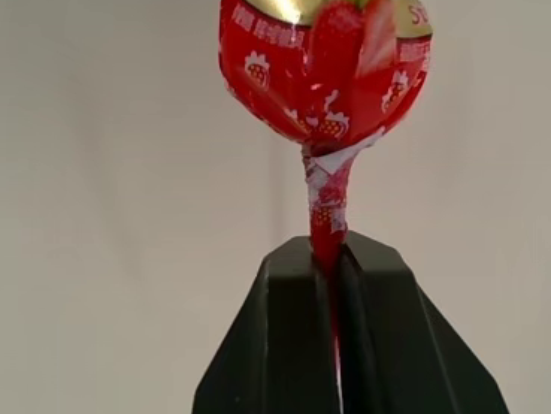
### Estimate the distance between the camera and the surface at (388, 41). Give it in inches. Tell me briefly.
Close to 3 inches.

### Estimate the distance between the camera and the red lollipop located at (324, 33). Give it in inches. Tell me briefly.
Close to 3 inches.

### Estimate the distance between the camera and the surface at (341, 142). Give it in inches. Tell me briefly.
Close to 3 inches.

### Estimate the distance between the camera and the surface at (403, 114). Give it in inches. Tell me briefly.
Close to 3 inches.

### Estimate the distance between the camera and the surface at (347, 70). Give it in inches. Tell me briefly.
Close to 3 inches.

